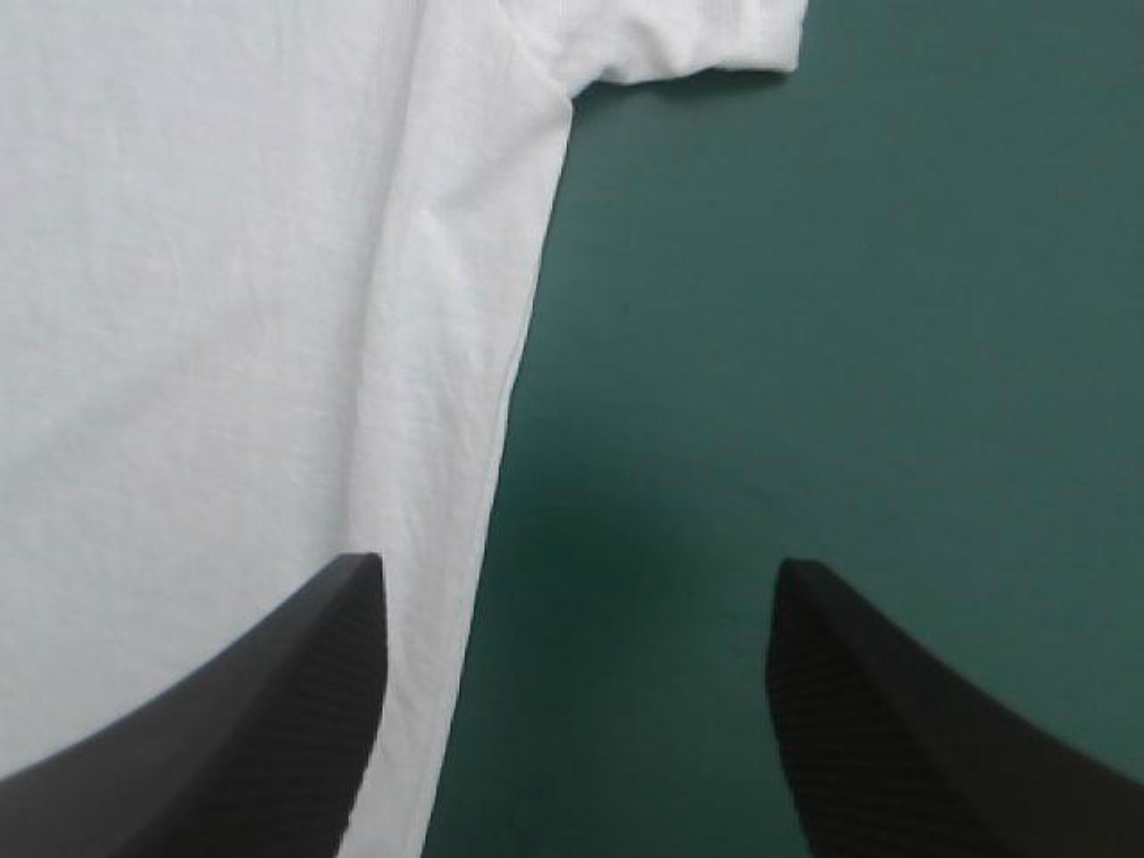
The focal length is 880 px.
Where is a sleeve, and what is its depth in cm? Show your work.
Position in the image: (585, 40)
Endpoints: (526, 48), (798, 48)
Span in pixels = 798 - 526 = 272 px
Actual span ≈ 7.4 cm
Depth = focal length · actual span / span in pixels = 880 · 7.4 / 272 = 23.9 cm
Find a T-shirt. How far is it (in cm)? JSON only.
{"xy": [276, 206], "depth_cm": 23.1}
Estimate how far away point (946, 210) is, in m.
0.242
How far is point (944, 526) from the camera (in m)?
0.232
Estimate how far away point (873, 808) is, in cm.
8.7
